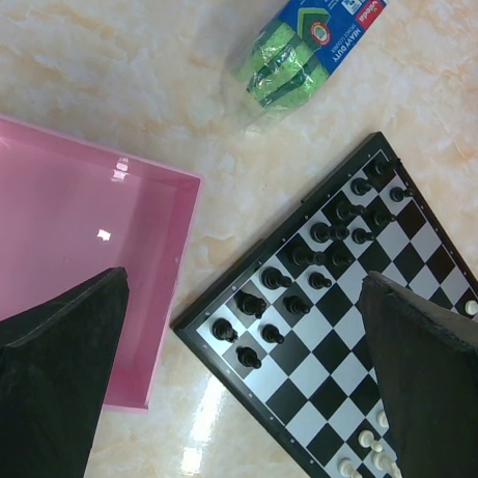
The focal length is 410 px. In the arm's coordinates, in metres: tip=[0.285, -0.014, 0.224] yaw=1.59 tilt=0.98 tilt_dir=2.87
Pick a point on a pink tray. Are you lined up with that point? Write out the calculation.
Pink tray: at (37, 241)
Going straight down, the gripper lands at: (150, 264)
Gap right in the picture ~ -0.086 m
Gap up in the picture ~ 0.019 m
Picture right, in the arm's axes = (cos(yaw), sin(yaw)) = (cos(1.59), sin(1.59)) = (-0.019, 1.000)
Picture up, in the arm's axes = (-sin(yaw), cos(yaw)) = (-1.000, -0.019)
Move = gap right * picture right + gap up * picture up = -0.086 * (-0.019, 1.000) + 0.019 * (-1.000, -0.019) = (-0.017, -0.086) m
Target = tip + move = (0.285, -0.014) + (-0.017, -0.086) = (0.268, -0.100) m
Length of the move = sqrt((-0.017)**2 + (-0.086)**2) = 0.088 m
Lined up (within 0.02 m)? 0.088 >= 0.02, so no
